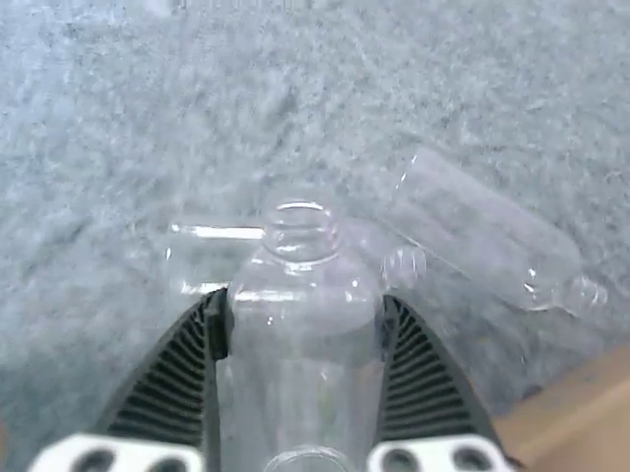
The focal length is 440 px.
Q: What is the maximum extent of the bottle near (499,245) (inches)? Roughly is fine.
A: 5 in
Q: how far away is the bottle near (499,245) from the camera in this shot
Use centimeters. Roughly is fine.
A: 23 cm
